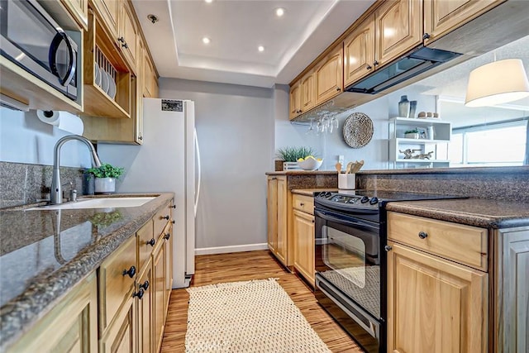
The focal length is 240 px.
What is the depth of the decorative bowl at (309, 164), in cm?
301.2
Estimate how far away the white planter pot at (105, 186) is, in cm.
197.2
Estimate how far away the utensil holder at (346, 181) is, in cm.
247.1
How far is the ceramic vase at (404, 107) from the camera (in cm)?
335.0
